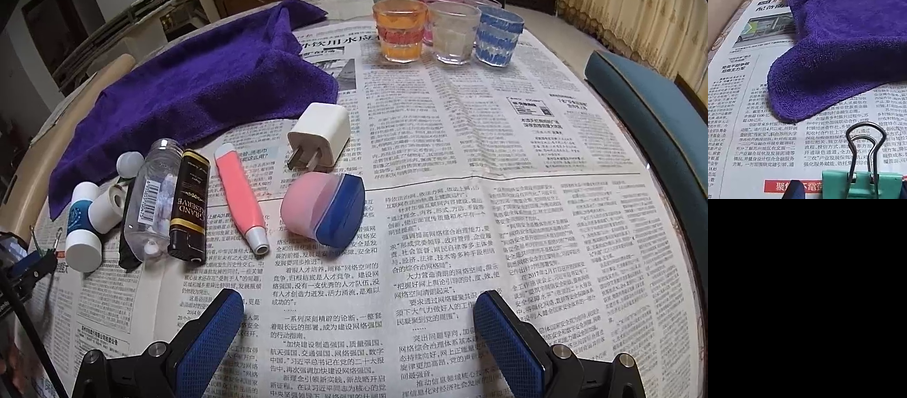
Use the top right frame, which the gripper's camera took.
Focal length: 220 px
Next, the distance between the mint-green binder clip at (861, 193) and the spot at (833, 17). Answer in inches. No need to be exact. 8 inches.
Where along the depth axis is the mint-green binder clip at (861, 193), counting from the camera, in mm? 101 millimeters.
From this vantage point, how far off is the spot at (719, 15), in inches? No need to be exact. 11 inches.
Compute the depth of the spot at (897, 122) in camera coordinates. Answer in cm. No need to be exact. 14 centimeters.
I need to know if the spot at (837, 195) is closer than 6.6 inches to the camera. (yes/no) Yes.
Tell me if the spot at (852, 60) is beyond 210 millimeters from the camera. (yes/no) No.
